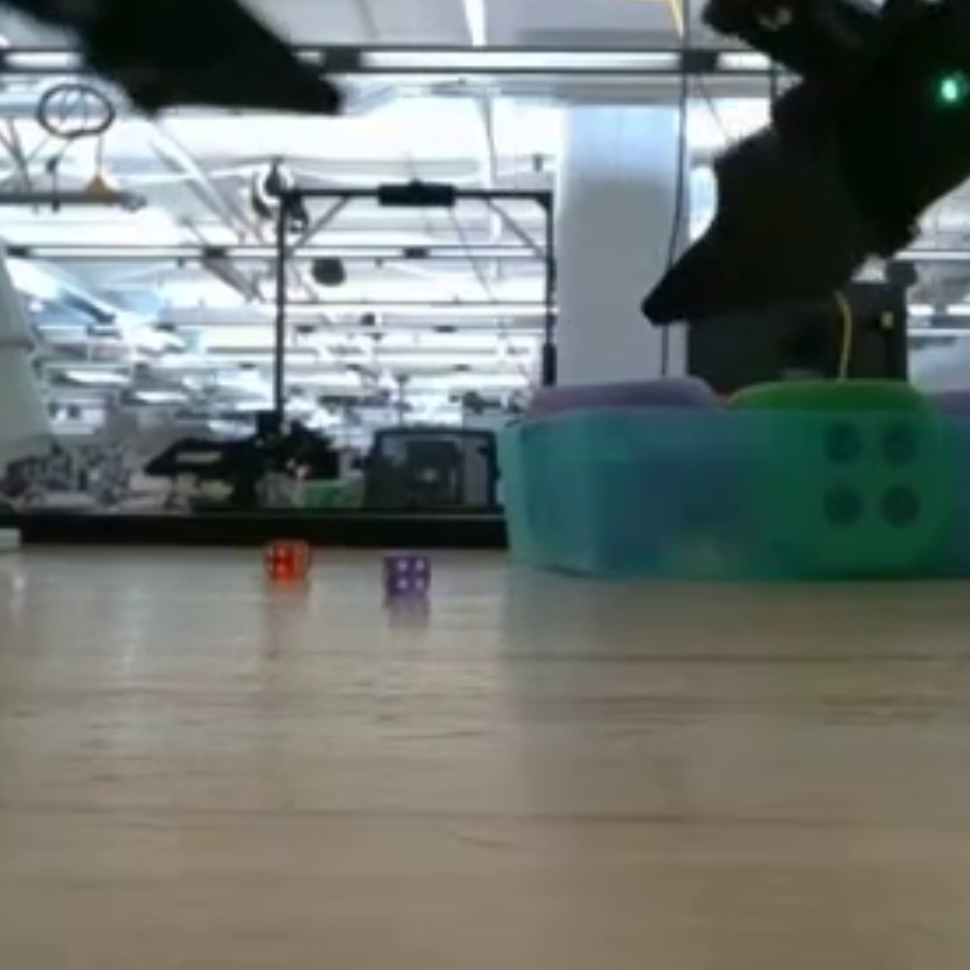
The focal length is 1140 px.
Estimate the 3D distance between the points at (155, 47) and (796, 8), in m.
0.22
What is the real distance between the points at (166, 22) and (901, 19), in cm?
25.1
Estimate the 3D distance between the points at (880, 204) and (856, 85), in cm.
4.1
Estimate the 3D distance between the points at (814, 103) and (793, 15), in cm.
3.2
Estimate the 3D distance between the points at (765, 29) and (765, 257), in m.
0.08
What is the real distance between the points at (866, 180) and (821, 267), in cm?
6.8
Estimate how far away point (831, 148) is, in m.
0.39
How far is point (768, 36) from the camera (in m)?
0.37
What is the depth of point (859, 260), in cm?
34.9
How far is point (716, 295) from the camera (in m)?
0.42
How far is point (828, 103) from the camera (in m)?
0.39
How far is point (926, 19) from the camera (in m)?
0.37
